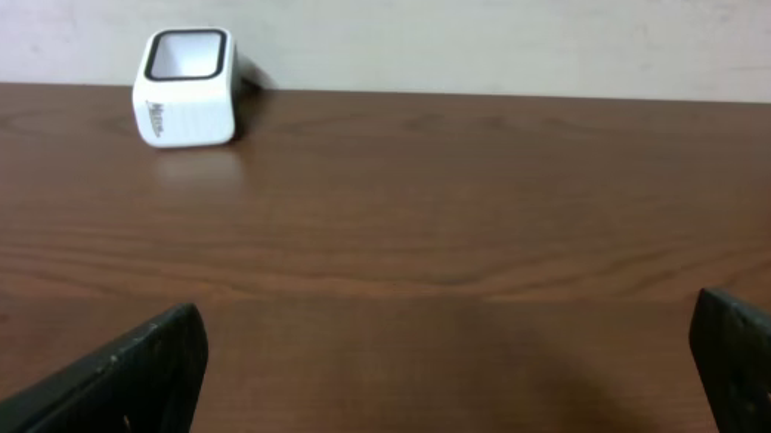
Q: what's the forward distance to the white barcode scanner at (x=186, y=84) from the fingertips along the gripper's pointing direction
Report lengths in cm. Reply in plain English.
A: For the fingertips to be even with the white barcode scanner at (x=186, y=84), the arm must advance 36.8 centimeters.
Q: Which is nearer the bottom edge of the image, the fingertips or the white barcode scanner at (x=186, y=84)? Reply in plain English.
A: The fingertips are nearer the bottom of the image than the white barcode scanner at (x=186, y=84).
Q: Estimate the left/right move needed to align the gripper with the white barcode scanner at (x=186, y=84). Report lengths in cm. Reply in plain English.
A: The left-right offset of the white barcode scanner at (x=186, y=84) with respect to the end effector is 24.3 centimeters left.
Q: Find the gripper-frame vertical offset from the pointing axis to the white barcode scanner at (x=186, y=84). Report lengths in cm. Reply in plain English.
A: The TCP, moving up or down in the gripper frame to center on the white barcode scanner at (x=186, y=84), needs to go 4.7 centimeters down.
